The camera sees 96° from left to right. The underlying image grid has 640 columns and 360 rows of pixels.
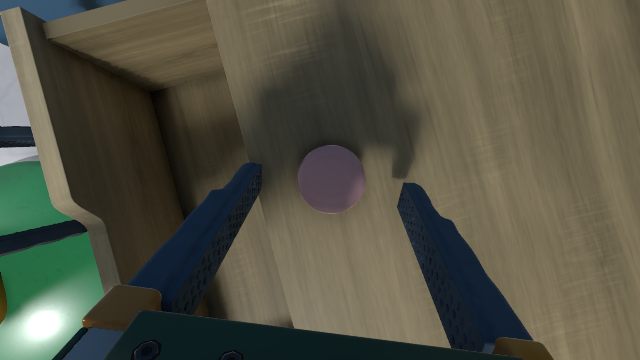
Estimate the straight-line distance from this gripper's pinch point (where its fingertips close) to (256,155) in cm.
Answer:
6.1

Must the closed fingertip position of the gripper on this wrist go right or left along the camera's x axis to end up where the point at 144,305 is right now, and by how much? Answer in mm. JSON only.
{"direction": "left", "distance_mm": 48}

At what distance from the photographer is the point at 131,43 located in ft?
0.872

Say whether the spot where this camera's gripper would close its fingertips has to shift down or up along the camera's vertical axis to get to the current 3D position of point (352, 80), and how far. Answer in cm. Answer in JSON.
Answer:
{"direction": "up", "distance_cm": 7.1}

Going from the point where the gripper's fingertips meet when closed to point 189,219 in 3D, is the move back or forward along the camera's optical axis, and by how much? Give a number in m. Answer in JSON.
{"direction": "back", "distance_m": 0.062}

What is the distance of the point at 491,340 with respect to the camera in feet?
0.244

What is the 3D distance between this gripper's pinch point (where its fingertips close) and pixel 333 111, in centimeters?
5.8

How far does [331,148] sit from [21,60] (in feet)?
0.811

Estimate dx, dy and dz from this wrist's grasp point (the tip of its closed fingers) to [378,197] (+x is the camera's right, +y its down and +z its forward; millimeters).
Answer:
(34, 9, 28)

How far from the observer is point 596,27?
0.643 ft

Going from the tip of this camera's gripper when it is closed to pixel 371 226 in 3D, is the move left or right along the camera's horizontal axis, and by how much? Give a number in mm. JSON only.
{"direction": "right", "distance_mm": 29}

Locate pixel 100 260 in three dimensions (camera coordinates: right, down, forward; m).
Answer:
(-0.185, 0.068, 0.241)

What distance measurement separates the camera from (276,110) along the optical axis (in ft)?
0.643

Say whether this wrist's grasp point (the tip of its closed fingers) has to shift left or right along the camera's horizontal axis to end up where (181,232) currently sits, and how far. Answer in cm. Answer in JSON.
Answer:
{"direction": "left", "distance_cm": 5.4}

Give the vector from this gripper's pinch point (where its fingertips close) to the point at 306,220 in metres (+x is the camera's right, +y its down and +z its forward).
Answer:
(-0.016, 0.024, 0.028)

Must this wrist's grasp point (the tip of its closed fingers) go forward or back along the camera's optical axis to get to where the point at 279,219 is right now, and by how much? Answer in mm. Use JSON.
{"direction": "forward", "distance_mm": 28}

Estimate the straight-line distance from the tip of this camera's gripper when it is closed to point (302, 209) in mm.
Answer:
38

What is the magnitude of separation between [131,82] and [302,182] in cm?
29.3

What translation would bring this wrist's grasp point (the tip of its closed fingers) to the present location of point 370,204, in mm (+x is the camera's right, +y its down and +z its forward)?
(28, 13, 28)

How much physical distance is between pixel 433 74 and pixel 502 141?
0.066 meters
